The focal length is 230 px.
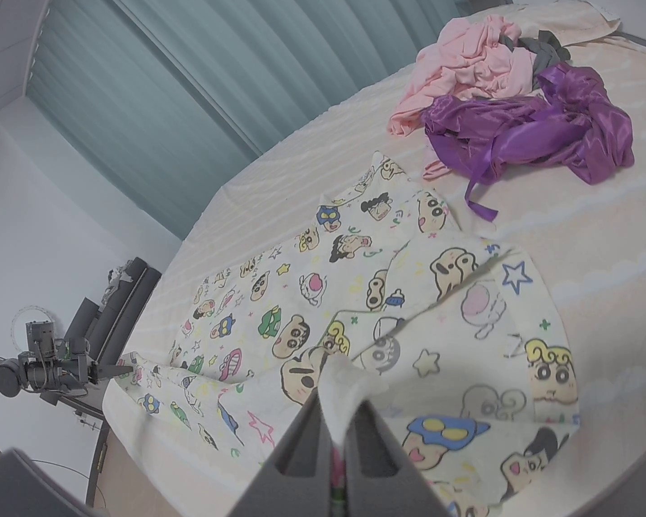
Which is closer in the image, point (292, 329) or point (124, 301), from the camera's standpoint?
point (292, 329)

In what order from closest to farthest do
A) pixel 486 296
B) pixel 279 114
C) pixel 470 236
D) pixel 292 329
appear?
pixel 486 296, pixel 470 236, pixel 292 329, pixel 279 114

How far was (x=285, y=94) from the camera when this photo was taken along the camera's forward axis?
1.256 metres

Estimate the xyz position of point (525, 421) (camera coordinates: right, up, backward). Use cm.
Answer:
(12.0, -9.6, -9.1)

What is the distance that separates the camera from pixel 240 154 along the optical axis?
1.602 meters

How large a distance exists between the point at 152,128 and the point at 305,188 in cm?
182.8

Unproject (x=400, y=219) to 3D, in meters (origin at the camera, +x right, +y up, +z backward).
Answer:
(0.088, 0.045, -0.259)

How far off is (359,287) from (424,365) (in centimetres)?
10.4

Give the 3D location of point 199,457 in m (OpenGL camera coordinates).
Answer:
(-0.159, -0.249, -0.217)

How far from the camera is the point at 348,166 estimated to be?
46.4cm

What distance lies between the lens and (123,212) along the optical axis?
6.776ft

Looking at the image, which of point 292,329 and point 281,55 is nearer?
point 292,329

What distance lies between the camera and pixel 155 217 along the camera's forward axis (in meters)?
2.246

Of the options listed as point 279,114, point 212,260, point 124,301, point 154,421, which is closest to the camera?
point 154,421

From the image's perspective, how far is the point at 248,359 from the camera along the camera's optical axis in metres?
0.282

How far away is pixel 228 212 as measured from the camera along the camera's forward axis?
34.04 inches

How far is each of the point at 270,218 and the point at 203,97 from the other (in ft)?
4.649

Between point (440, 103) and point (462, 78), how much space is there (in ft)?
0.325

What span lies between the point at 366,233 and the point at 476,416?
0.226 metres

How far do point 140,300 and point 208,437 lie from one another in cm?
242.4

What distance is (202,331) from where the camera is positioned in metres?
0.407

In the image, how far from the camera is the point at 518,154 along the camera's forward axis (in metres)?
0.179

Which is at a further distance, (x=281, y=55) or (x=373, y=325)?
(x=281, y=55)
